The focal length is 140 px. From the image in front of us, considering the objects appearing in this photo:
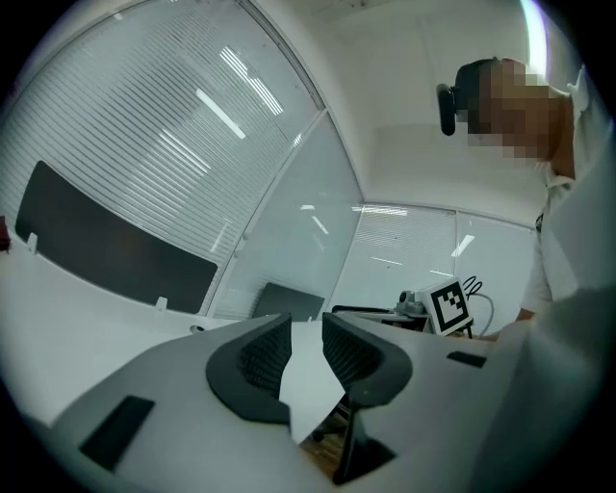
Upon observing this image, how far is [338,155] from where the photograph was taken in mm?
1212

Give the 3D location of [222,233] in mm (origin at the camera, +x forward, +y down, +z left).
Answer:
(578, -47, 369)

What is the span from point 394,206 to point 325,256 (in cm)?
113.1

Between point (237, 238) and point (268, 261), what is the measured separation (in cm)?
23.4

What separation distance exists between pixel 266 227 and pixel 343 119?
4.234 ft

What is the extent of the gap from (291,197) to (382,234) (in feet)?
4.000

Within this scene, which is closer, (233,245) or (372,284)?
(233,245)

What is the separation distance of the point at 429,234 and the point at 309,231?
132.7 centimetres

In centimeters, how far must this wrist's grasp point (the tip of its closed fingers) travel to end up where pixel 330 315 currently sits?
1.7

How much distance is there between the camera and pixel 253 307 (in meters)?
0.766

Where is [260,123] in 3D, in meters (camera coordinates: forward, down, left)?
(0.594, -0.612, 0.241)

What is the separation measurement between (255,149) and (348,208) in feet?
3.811

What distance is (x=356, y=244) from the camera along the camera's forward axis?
5.569ft

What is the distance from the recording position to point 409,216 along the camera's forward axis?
1491mm

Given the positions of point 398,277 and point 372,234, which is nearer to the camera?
point 398,277

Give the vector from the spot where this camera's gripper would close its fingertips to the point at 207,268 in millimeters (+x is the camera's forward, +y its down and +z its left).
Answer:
(396, 41, 405)

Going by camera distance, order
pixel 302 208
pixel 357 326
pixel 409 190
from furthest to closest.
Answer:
pixel 409 190, pixel 302 208, pixel 357 326

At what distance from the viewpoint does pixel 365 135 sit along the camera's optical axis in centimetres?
156.9

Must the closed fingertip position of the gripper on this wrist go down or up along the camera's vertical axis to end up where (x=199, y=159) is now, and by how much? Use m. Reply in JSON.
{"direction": "up", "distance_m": 0.382}

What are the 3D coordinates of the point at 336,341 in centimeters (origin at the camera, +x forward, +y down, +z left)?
(8.2, 6.2, -1.8)

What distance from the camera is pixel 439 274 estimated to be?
3.678 feet

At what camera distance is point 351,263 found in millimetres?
1631

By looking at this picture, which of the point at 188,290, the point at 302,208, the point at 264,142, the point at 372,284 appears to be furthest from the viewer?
the point at 372,284

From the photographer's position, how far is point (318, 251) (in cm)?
119.3

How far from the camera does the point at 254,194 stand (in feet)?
2.192

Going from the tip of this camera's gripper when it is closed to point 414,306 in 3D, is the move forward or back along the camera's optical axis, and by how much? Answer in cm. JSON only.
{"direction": "forward", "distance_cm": 6.1}
